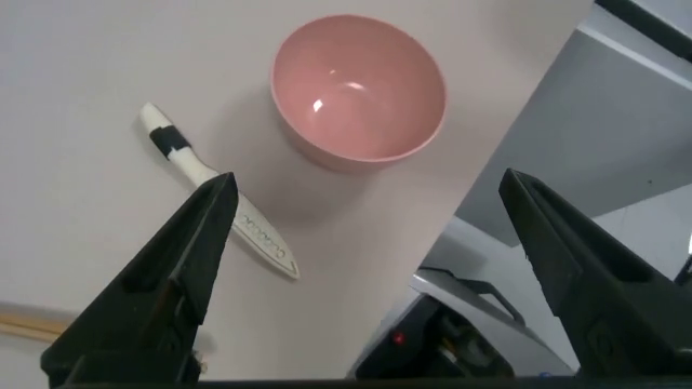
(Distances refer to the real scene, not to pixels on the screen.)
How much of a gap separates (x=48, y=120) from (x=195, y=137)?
0.124m

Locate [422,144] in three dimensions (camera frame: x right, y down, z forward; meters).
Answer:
(0.061, -0.043, 0.275)

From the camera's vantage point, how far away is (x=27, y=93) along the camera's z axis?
12.35 inches

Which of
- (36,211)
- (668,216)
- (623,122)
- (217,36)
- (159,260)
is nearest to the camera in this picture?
(159,260)

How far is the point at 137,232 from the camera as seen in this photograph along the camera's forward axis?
28.3 cm

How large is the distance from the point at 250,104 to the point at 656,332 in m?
0.345

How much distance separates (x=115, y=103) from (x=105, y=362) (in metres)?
0.334

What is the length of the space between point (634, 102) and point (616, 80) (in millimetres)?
52

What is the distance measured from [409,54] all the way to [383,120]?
6.6cm

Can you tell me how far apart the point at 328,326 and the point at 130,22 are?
366 mm

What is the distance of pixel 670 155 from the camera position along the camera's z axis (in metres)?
0.616

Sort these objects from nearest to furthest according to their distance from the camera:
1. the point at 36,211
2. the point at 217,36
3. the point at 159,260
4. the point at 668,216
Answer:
the point at 159,260
the point at 36,211
the point at 217,36
the point at 668,216

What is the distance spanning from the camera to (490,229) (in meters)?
1.092

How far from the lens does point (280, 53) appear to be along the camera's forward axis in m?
0.293

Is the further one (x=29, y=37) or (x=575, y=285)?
(x=29, y=37)

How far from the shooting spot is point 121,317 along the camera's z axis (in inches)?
2.83

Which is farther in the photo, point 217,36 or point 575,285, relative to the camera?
point 217,36

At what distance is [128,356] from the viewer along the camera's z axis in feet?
0.211

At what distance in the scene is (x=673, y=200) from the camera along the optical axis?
1.344 m

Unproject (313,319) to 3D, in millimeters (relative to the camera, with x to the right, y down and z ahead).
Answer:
(-25, 95, 281)

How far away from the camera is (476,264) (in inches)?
43.41

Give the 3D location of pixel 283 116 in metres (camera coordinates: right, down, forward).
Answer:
(-0.045, -0.063, 0.266)
